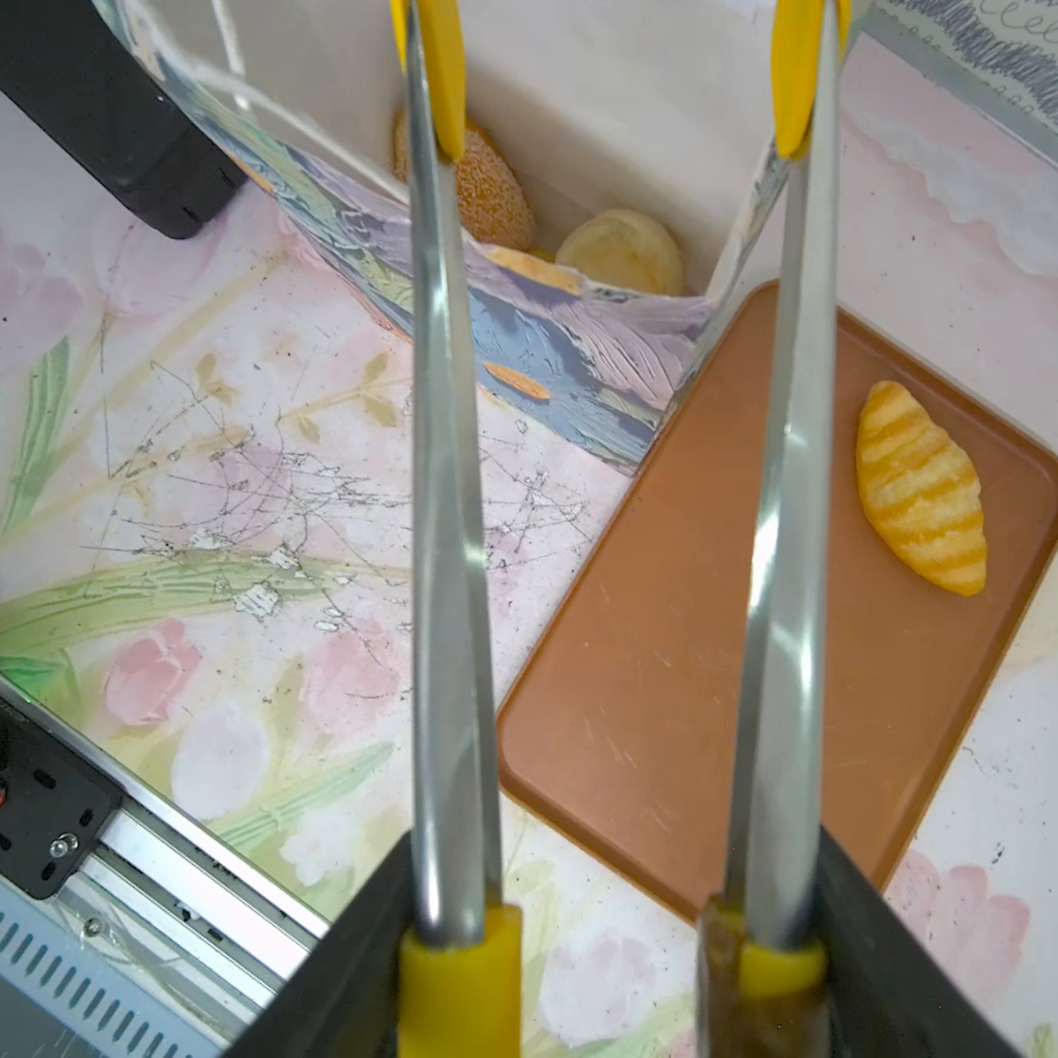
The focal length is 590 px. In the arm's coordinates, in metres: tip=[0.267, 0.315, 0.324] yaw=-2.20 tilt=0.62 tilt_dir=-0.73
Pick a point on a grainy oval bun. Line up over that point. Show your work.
Grainy oval bun: at (491, 182)
Spot straight below the gripper: (575, 675)
Error right in the image ≈ -0.054 m
Error up in the image ≈ 0.266 m
Image right, in the arm's axes = (cos(yaw), sin(yaw)) = (cos(-2.20), sin(-2.20)) = (-0.589, -0.808)
Image up, in the arm's axes = (-sin(yaw), cos(yaw)) = (0.808, -0.589)
Move = error right * image right + error up * image up = -0.054 * (-0.589, -0.808) + 0.266 * (0.808, -0.589) = (0.247, -0.113) m
Goal = tip + move = (0.267, 0.315) + (0.247, -0.113) = (0.514, 0.202) m
Distance to move = sqrt(0.247^2 + (-0.113)^2) = 0.272 m
Already lined up (within 0.02 m)? 0.272 >= 0.02, so no
